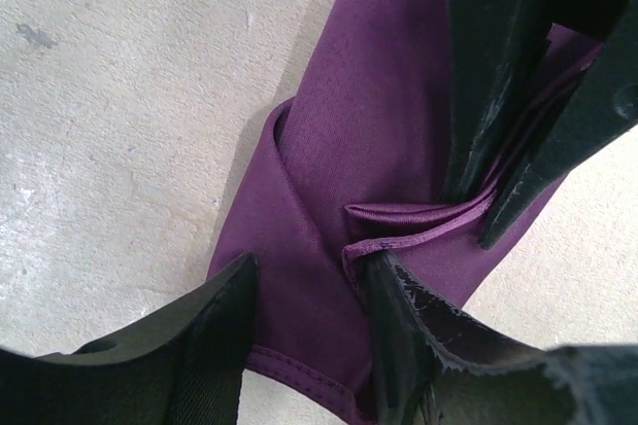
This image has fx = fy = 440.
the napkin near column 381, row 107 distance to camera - 15 centimeters
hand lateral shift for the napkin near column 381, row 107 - 2 centimeters right
